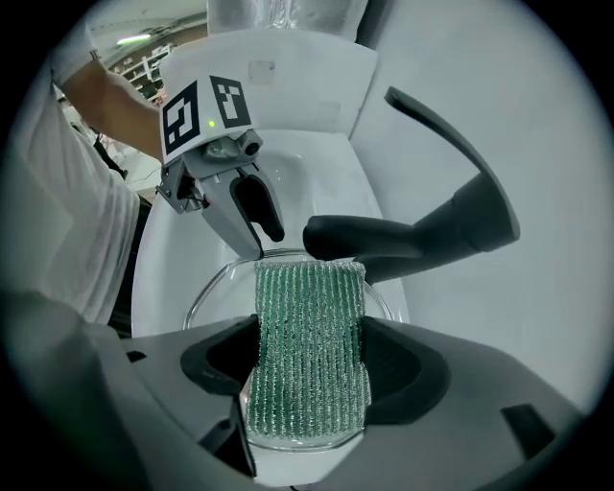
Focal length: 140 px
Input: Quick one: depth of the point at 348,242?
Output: It's about 8.0 cm away.
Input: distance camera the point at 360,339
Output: About 7.7 cm.
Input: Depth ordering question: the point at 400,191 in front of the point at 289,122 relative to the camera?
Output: yes
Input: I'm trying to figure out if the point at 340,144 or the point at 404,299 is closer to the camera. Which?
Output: The point at 404,299 sits closer.
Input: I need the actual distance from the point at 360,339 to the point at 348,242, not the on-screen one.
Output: roughly 6.1 cm
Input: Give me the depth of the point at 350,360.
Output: The point at 350,360 sits about 7.1 cm away.
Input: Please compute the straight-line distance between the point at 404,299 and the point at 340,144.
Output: 36.5 cm
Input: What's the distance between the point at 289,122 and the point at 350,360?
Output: approx 47.0 cm
